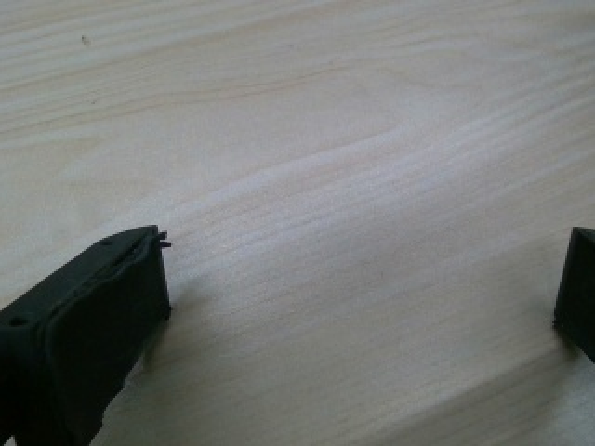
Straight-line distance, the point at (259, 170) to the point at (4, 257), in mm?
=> Just about 71 mm.
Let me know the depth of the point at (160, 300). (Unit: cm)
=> 8.7 cm.
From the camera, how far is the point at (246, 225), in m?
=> It's about 0.111 m away.
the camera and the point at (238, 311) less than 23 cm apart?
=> yes
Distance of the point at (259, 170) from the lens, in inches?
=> It's 4.7 in away.
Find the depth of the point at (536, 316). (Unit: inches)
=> Depth: 3.8 in.
